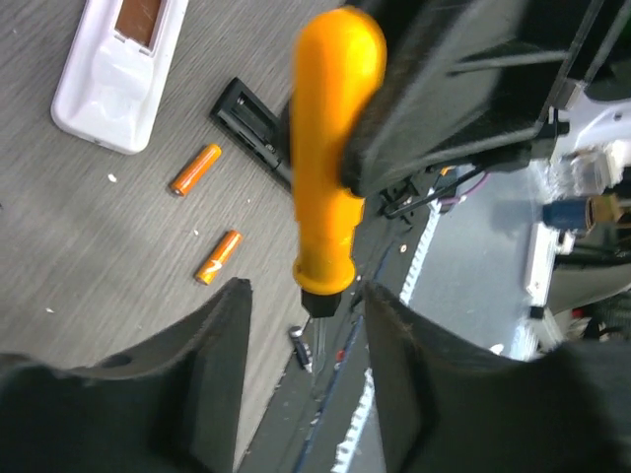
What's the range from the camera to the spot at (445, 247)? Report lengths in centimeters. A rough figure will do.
Maybe 51 cm.
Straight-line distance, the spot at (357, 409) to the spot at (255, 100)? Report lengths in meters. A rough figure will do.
0.30 m
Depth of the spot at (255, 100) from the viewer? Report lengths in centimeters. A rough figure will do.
Estimated at 28 cm.
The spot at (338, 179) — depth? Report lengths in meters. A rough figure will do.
Looks like 0.09 m.
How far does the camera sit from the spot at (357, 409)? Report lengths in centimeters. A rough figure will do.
Roughly 38 cm.
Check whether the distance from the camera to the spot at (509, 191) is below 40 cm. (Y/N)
N.
